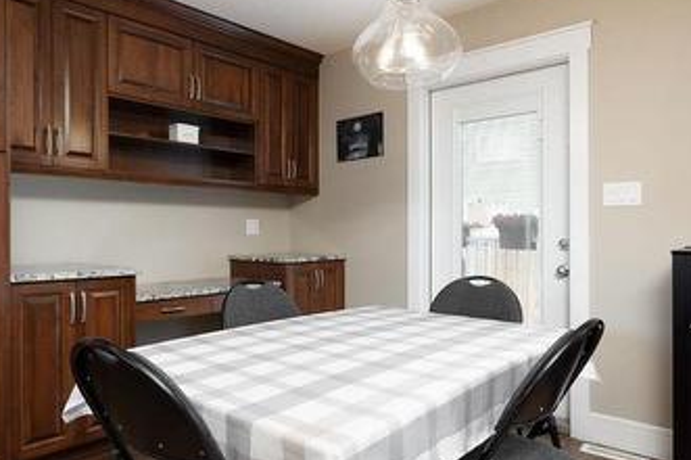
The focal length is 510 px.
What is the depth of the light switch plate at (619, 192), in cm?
259.6
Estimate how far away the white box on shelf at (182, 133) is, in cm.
323.2
